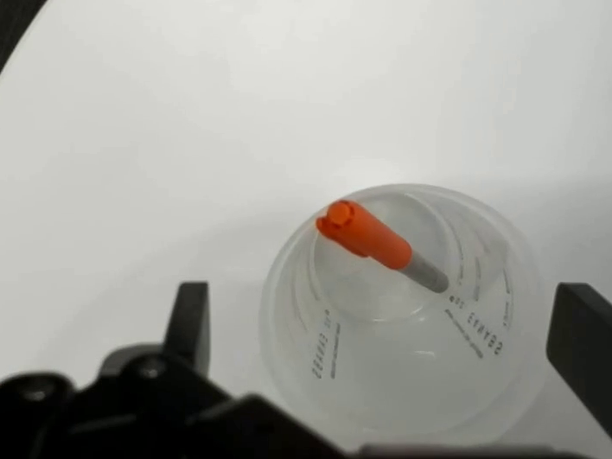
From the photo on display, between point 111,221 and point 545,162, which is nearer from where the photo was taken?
point 545,162

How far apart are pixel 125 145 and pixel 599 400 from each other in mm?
246

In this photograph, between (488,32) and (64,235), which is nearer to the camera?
(488,32)

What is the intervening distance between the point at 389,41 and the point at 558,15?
0.074m

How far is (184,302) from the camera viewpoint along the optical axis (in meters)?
0.141

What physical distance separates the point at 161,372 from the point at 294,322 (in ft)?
0.457

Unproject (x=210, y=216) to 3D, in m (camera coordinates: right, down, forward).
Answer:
(-0.049, -0.007, 0.319)

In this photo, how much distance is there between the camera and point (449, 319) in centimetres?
30.6

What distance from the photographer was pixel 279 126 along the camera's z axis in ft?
1.016

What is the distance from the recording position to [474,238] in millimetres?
303

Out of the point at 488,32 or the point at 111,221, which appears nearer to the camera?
the point at 488,32

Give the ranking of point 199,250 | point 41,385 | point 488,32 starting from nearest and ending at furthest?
point 41,385
point 488,32
point 199,250

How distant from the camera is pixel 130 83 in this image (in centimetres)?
31.1

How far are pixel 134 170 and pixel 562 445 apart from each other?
0.827 feet

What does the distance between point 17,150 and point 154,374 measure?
0.830 feet

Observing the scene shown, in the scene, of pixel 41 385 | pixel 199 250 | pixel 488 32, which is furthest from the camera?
pixel 199 250

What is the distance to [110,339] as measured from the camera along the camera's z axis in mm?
332

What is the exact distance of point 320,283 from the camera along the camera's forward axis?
30.8 centimetres

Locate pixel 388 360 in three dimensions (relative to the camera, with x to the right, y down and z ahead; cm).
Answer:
(3.9, 6.3, 30.8)

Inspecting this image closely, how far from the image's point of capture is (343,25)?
0.984 ft

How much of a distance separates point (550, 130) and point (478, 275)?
74mm

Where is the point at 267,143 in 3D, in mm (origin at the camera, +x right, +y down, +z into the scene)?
(-19, -43, 311)

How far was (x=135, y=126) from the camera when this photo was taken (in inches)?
12.39
